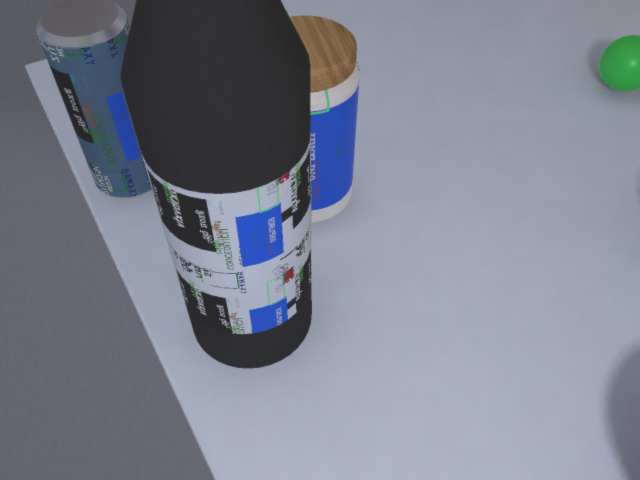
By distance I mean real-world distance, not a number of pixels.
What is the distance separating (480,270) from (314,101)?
163 mm

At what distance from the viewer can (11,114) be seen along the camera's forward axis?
1791mm

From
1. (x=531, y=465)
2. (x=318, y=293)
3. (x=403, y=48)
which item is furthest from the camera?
(x=403, y=48)

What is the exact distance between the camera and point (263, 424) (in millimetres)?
344

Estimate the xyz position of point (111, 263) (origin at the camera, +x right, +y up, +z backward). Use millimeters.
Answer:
(-492, -56, -1442)

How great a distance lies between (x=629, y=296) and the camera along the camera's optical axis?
1.317 ft

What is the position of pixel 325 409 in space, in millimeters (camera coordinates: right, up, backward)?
(3, -97, -350)

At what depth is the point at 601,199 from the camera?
0.458 m

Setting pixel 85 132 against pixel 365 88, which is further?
pixel 365 88

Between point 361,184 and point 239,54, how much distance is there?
0.851 feet

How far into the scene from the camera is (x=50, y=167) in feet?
5.410

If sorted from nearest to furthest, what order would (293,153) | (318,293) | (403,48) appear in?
1. (293,153)
2. (318,293)
3. (403,48)

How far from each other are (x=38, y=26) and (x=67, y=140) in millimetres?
146

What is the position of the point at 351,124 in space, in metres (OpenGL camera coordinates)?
(0.020, 0.073, -0.386)

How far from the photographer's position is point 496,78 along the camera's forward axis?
55.4cm

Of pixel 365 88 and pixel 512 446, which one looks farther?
pixel 365 88

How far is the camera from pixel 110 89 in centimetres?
38.0

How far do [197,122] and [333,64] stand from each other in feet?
0.474

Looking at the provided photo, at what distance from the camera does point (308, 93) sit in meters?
0.250

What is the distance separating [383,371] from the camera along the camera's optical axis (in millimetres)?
365

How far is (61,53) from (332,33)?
0.159 meters

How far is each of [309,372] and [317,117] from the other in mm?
152
